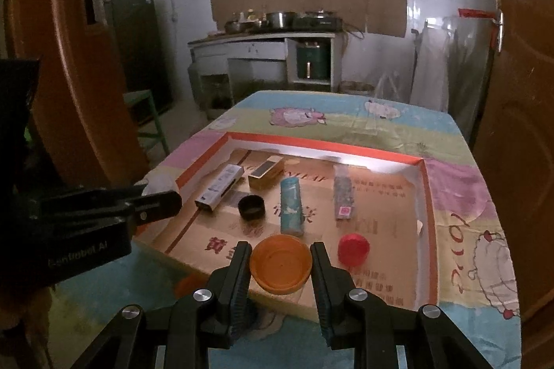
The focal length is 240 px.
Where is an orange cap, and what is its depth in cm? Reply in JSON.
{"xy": [281, 261], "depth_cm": 11.4}
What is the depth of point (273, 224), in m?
0.261
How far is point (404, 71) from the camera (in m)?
1.673
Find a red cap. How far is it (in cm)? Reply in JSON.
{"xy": [353, 247], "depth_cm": 21.6}
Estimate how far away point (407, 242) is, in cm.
22.4
